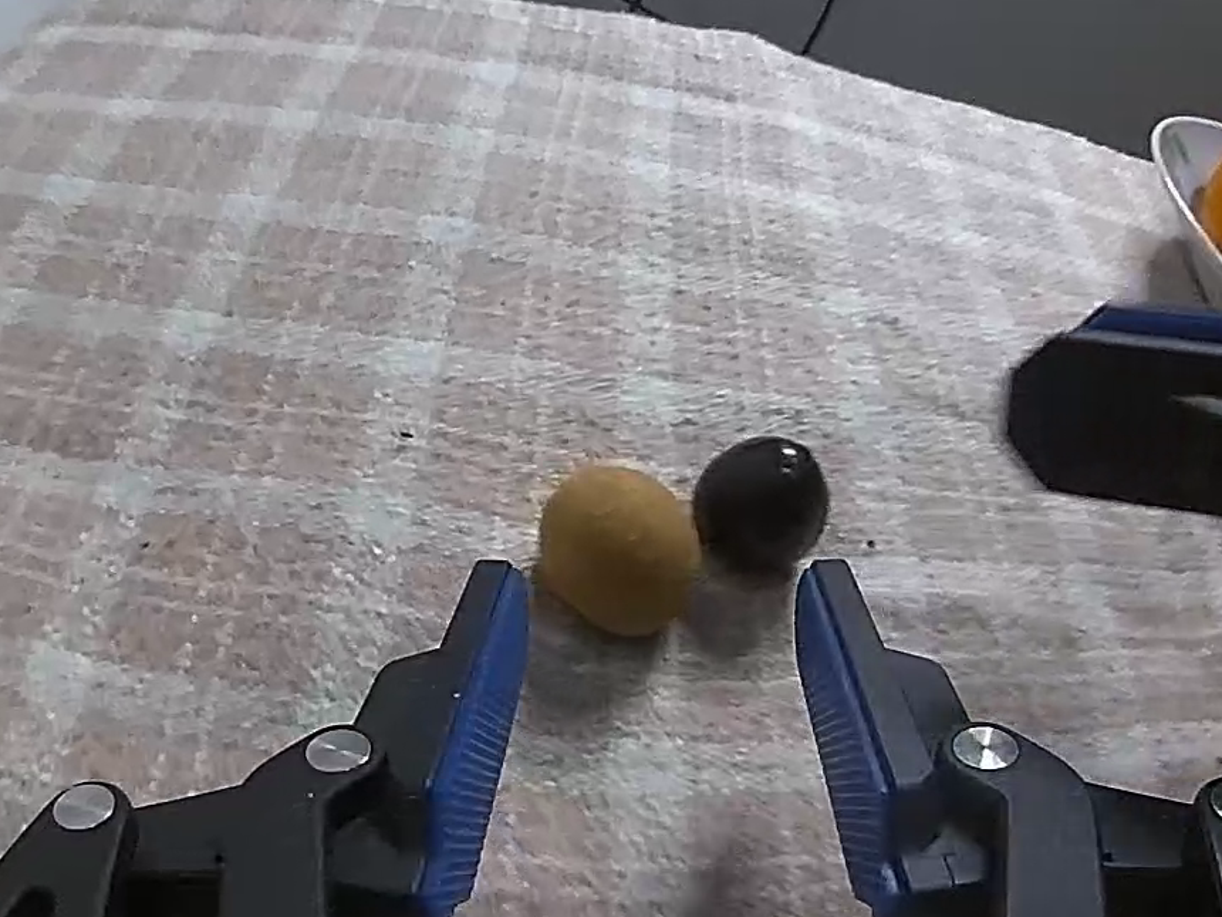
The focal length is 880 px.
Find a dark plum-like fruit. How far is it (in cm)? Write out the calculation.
Location: (759, 503)
Opposite edges: (740, 443), (785, 578)
Span in pixels = √((785 - 740)² + (578 - 443)²) = 142 px
True span ≈ 2.7 cm
Distance from the camera = focal length × true span / span in pixels = 880 × 2.7 / 142 = 16.7 cm
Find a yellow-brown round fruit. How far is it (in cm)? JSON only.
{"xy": [618, 549], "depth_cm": 13.4}
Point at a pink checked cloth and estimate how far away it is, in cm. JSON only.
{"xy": [226, 296], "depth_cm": 16.9}
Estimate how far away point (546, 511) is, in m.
0.14
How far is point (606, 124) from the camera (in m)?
0.24
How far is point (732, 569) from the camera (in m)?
0.16
